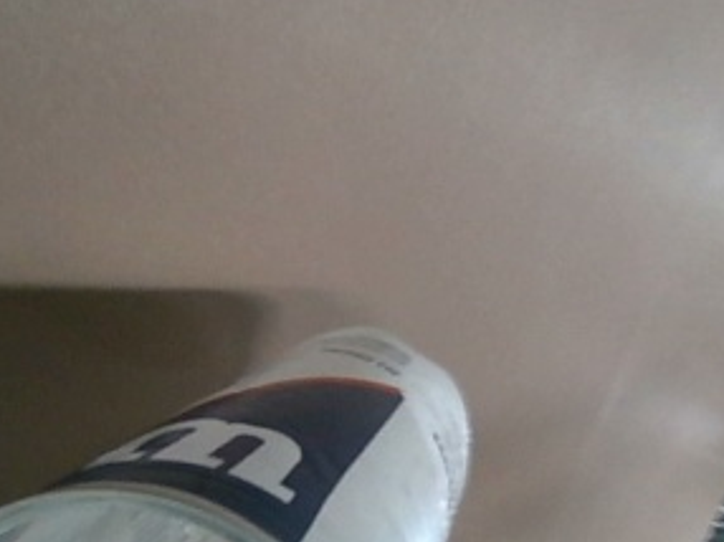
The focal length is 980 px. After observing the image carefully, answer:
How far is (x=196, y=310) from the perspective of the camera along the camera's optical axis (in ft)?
1.03

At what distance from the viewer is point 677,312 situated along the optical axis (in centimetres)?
75.8

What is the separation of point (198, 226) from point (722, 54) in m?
0.42

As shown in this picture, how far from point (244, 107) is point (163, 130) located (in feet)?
0.10

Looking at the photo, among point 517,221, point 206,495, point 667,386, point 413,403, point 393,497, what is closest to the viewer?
point 206,495

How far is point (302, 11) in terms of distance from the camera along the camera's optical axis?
30.0cm

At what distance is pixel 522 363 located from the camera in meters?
0.55

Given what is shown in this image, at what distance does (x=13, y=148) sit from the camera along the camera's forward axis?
24.1cm

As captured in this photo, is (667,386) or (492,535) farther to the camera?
(667,386)

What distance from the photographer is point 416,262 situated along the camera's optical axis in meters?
0.41

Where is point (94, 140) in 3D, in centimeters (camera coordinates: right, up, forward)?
(-6.7, 3.3, 25.8)

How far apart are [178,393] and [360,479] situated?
0.16 metres

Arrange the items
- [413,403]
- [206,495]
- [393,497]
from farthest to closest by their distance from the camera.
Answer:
[413,403], [393,497], [206,495]

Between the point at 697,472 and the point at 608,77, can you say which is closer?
the point at 608,77

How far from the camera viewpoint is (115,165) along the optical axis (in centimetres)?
26.7

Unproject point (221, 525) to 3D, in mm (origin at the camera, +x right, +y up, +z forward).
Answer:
(-20, -37, 142)

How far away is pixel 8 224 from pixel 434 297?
0.22 m

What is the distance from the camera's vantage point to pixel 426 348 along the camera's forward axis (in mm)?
447

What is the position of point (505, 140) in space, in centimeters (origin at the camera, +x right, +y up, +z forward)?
(6.3, 5.6, 42.9)

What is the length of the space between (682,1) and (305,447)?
42.8 cm

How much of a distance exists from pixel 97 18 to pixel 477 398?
0.32 m

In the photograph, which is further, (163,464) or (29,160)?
(29,160)

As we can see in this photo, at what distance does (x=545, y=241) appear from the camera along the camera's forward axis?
19.94 inches
